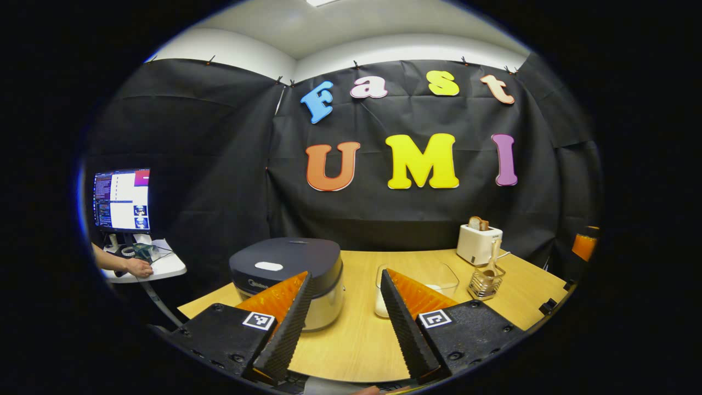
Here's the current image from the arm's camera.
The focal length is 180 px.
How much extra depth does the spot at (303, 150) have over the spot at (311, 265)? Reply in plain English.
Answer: 66.3 centimetres farther.
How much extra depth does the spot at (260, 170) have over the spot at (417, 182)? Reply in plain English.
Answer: 20.4 centimetres farther.
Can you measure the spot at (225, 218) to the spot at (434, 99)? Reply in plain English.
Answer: ~131.9 centimetres
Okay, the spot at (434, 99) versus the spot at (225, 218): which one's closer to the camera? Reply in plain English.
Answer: The spot at (434, 99) is closest.
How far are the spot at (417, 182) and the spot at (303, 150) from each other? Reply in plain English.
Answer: I'd say 64.7 centimetres.
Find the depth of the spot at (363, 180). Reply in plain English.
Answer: Close to 82.5 centimetres.
